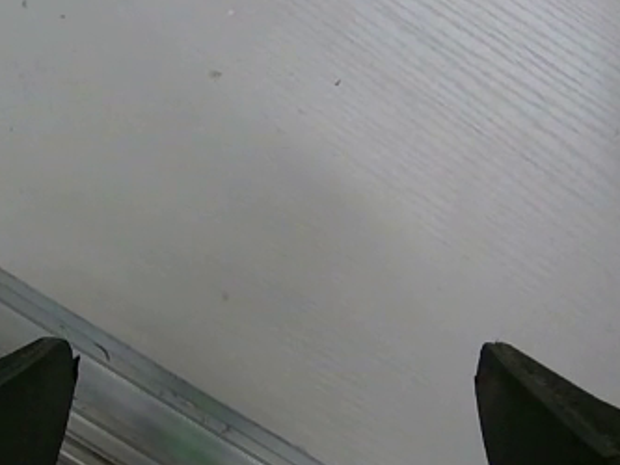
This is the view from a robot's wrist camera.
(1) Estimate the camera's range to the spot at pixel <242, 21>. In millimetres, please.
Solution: Approximately 339 millimetres.
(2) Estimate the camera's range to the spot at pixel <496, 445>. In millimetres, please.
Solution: Approximately 134 millimetres.
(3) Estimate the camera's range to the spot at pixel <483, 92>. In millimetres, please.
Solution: Approximately 343 millimetres.
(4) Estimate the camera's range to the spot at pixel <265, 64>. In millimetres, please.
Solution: Approximately 341 millimetres.
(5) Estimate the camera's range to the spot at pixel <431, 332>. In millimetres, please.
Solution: Approximately 354 millimetres.
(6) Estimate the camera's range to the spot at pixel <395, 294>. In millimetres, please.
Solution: Approximately 352 millimetres.
